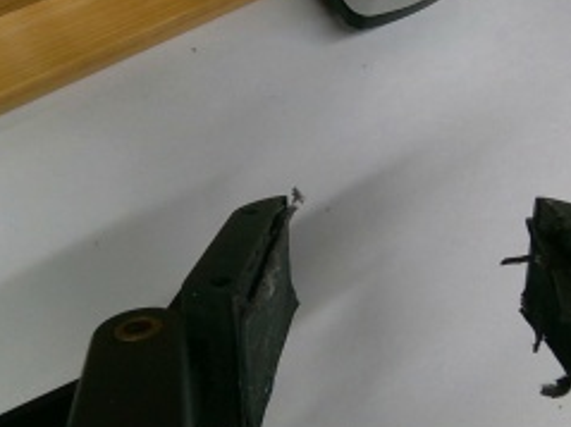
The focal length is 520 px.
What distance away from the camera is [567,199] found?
17.1 centimetres

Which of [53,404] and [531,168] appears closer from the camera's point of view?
[53,404]

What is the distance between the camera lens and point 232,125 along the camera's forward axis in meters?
0.164

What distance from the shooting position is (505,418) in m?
0.156

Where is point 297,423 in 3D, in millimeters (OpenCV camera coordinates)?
(4, 60, 150)

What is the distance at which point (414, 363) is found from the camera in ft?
0.512

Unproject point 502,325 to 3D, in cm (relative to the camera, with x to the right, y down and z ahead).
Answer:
(7.1, 3.7, 16.1)

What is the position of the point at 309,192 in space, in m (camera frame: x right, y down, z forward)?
(0.008, -0.007, 0.162)

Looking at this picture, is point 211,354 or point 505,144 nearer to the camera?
point 211,354

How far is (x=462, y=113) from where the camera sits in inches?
6.80

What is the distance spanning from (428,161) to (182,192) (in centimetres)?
7.9

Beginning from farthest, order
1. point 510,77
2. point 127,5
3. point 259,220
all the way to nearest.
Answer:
point 510,77 > point 127,5 > point 259,220

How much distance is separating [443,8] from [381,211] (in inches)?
3.12

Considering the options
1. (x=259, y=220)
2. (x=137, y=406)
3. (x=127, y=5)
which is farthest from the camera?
(x=127, y=5)

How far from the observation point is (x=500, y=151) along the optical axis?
17.2 centimetres

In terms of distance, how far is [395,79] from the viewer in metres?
0.172

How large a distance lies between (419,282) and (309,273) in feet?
0.116

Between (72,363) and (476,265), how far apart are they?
0.398 feet

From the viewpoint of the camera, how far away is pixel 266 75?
16.8 cm

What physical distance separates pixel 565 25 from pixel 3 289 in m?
0.205

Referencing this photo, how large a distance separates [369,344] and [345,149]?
0.062 metres

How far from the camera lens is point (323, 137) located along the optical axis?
16.6 cm

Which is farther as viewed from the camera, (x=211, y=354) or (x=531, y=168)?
(x=531, y=168)
